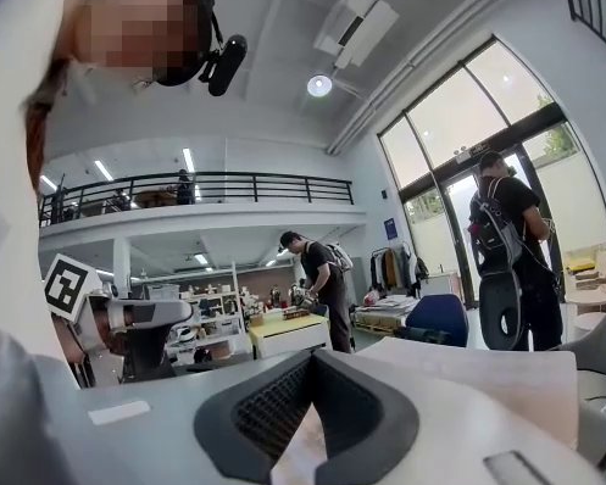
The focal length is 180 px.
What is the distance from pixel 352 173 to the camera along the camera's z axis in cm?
504.0

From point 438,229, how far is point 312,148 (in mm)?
4002

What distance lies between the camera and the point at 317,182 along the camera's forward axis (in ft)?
15.572

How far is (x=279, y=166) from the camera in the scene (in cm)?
456.6

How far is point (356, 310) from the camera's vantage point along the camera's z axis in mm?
3453

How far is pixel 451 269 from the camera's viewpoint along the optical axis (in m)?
2.871

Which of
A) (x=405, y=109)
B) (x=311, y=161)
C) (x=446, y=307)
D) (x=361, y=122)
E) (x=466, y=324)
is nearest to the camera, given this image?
(x=466, y=324)

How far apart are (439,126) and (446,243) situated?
7.791ft

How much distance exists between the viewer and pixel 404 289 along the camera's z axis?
3.286 meters

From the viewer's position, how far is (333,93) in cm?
428.8

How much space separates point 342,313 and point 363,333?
181.5 cm

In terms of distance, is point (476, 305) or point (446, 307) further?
point (476, 305)

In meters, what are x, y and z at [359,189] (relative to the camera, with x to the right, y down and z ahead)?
(1.508, -1.466, 4.836)

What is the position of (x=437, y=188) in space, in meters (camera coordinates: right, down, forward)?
(2.588, -1.119, 3.053)

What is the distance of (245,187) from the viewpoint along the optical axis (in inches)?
158.53

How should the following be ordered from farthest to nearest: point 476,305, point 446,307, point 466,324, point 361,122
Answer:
point 361,122
point 476,305
point 446,307
point 466,324

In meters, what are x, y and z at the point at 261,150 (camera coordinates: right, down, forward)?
(-1.082, -2.391, 4.557)

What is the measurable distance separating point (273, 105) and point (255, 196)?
2.963m

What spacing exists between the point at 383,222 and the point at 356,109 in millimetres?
3106

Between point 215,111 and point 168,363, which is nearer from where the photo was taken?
point 168,363

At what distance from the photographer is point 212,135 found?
13.358 ft

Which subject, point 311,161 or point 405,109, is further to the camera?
point 311,161

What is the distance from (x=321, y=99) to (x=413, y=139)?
9.090 feet
